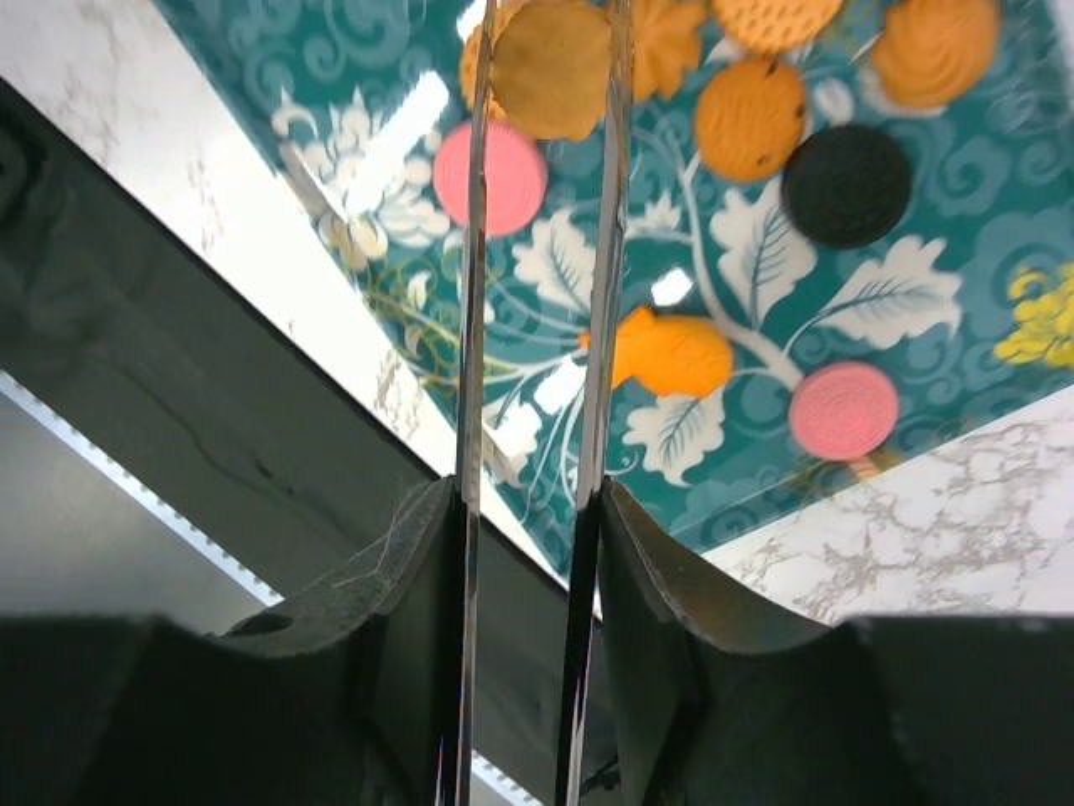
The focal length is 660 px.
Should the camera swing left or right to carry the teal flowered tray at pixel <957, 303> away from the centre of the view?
Left

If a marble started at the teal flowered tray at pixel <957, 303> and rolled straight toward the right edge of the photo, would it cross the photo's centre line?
No

